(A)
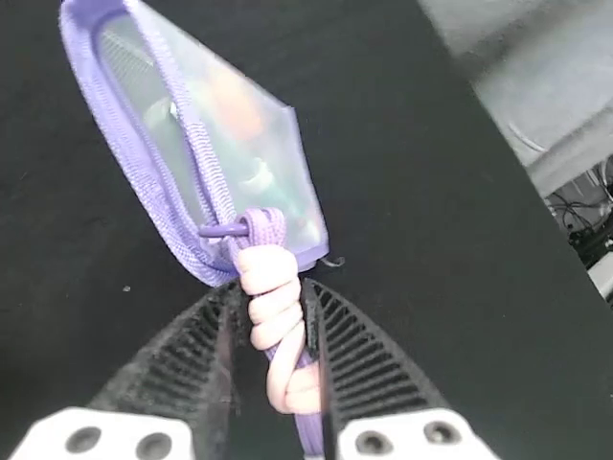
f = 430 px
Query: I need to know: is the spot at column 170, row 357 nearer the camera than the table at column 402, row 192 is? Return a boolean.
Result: true
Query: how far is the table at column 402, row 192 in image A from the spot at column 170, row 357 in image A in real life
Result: ~0.260 m
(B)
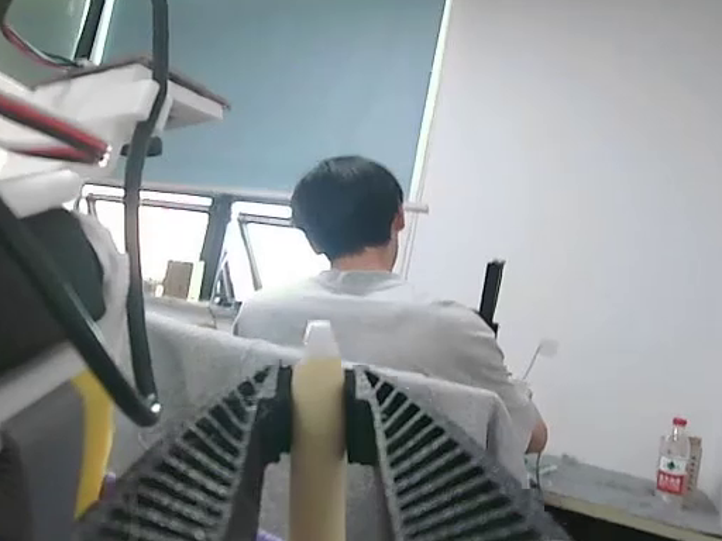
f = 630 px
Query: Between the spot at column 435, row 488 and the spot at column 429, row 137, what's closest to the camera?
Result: the spot at column 435, row 488
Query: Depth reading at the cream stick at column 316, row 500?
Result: ~0.132 m
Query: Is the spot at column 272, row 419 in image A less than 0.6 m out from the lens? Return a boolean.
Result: true
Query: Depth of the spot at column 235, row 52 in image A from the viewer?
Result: ~0.304 m
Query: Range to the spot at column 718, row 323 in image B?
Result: ~2.019 m
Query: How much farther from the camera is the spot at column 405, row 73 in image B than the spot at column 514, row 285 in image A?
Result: 2.369 m
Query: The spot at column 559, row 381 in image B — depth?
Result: ~2.218 m
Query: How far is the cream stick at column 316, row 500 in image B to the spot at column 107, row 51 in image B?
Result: ~3.779 m
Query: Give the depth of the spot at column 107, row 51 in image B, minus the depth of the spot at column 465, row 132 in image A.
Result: 3.097 m
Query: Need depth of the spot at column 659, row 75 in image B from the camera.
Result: ~2.244 m
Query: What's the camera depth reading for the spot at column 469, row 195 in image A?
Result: ~0.344 m
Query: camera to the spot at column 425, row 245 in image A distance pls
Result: ~0.325 m
